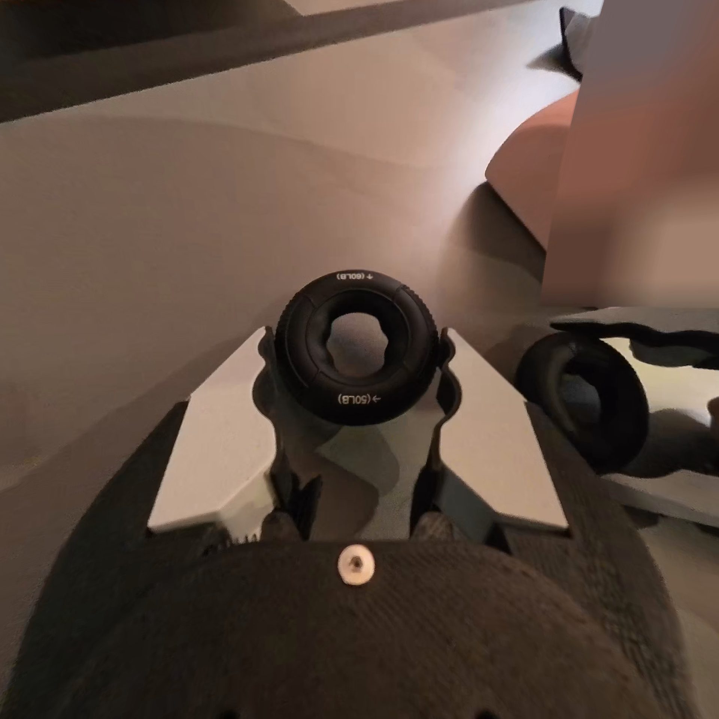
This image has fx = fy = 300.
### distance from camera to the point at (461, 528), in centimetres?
7.0 cm

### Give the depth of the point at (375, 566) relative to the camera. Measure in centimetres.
5.1 cm

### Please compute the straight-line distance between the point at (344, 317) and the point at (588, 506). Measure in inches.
5.4 in

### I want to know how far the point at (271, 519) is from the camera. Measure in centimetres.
6.1 cm

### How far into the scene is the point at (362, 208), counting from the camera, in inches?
8.4 in

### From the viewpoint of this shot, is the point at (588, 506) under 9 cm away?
Yes

